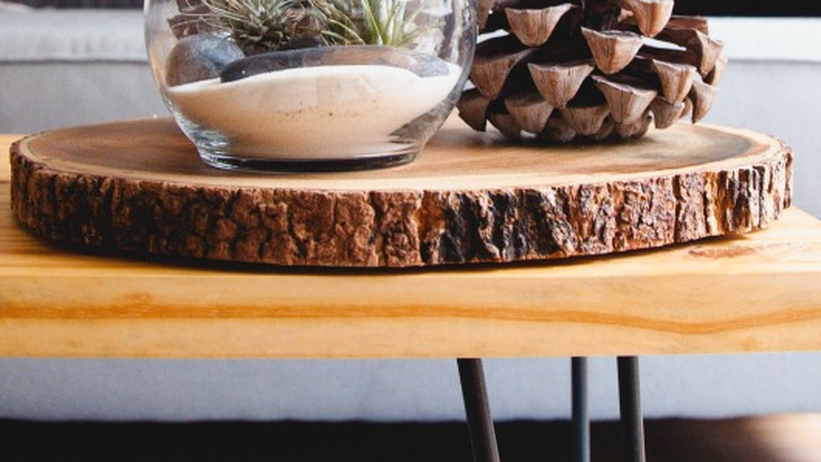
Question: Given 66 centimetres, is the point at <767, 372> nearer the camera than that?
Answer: no

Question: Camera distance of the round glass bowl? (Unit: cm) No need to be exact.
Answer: 99

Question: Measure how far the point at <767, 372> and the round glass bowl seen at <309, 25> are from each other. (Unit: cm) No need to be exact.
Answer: 61

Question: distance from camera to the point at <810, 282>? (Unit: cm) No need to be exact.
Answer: 95

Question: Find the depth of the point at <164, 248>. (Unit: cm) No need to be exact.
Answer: 96

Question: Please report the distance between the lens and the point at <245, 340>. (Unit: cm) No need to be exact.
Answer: 94

